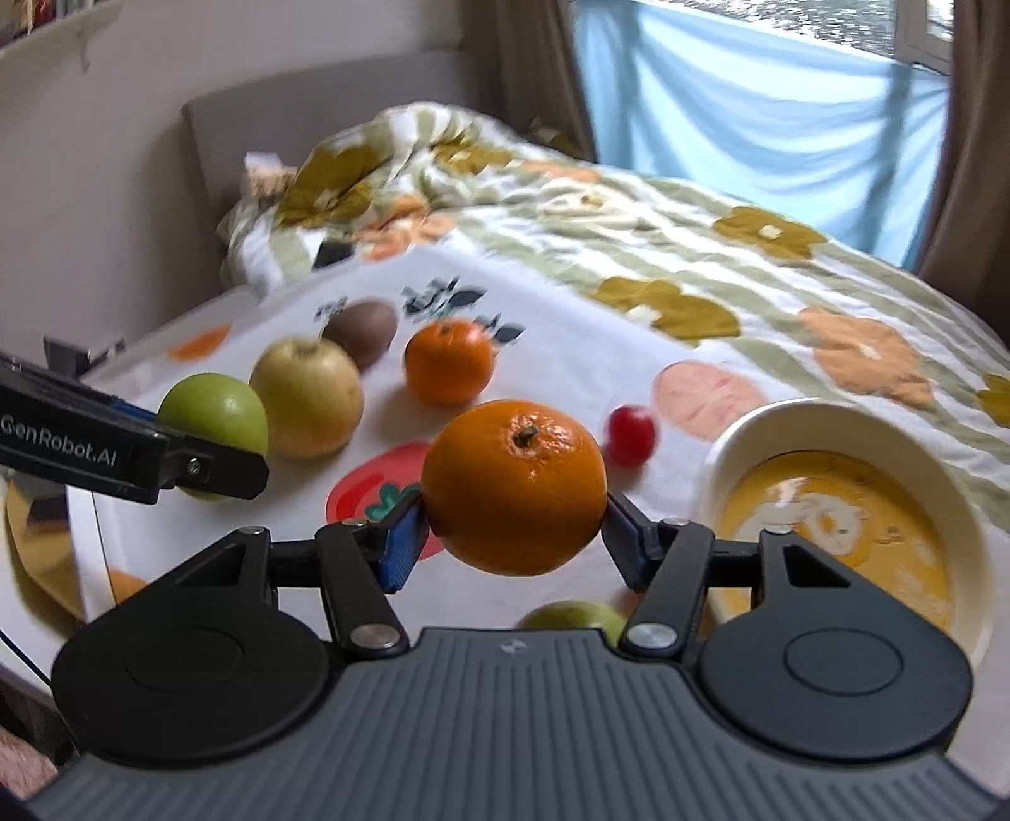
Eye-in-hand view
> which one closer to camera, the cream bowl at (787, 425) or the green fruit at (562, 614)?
Checking the cream bowl at (787, 425) against the green fruit at (562, 614), the one with less depth is the green fruit.
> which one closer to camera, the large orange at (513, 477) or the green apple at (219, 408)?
Checking the large orange at (513, 477) against the green apple at (219, 408), the one with less depth is the large orange.
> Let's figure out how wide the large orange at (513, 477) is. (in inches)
The physical width of the large orange at (513, 477) comes out to 2.0 inches.
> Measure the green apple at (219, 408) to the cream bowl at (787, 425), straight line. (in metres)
The distance separating the green apple at (219, 408) and the cream bowl at (787, 425) is roughly 0.292 metres.
